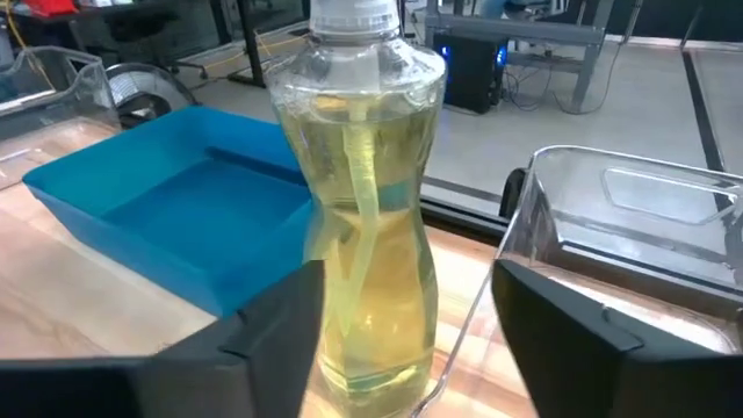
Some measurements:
Looking at this frame, should the TCP go left to align with the bottle near (377, 256)? Reply YES or NO. YES
